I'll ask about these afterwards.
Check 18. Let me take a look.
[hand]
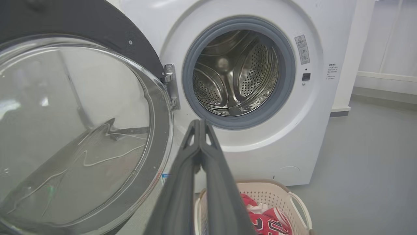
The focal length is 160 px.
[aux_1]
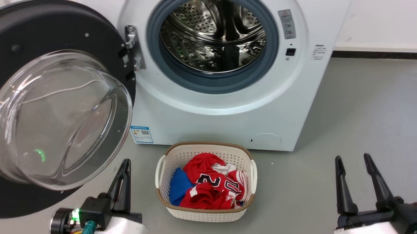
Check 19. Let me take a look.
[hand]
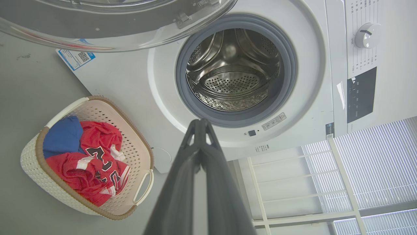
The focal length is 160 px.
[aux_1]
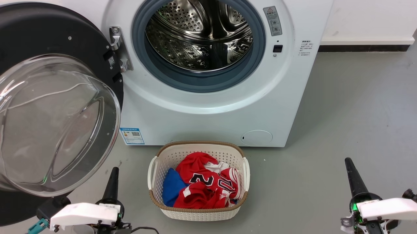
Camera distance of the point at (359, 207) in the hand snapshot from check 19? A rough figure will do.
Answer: approx. 1267 mm
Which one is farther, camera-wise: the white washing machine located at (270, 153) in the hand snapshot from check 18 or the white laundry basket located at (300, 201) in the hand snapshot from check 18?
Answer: the white washing machine
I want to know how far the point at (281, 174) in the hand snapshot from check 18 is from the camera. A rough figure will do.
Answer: approx. 623 mm
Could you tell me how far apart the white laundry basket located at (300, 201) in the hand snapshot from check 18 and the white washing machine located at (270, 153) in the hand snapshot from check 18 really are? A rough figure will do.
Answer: approx. 175 mm
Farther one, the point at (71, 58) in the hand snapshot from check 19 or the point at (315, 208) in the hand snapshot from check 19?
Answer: the point at (315, 208) in the hand snapshot from check 19
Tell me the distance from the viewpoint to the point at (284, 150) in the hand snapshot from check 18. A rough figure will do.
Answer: approx. 572 mm
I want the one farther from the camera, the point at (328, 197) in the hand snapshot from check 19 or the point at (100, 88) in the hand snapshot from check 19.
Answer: the point at (328, 197) in the hand snapshot from check 19
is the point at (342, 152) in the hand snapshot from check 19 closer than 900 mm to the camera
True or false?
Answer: false
